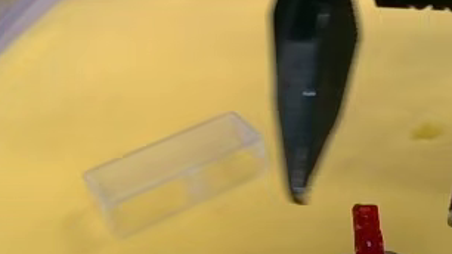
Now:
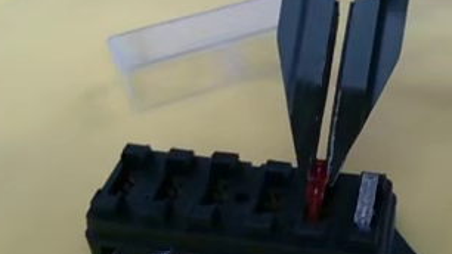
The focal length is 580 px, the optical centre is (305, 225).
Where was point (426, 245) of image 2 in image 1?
out of view
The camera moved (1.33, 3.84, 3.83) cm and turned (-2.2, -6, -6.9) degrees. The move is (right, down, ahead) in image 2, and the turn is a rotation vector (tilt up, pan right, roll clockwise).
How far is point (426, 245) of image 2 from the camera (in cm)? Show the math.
Same point in image 1: out of view, so can't triangulate
Depth ≈ 19.1 cm
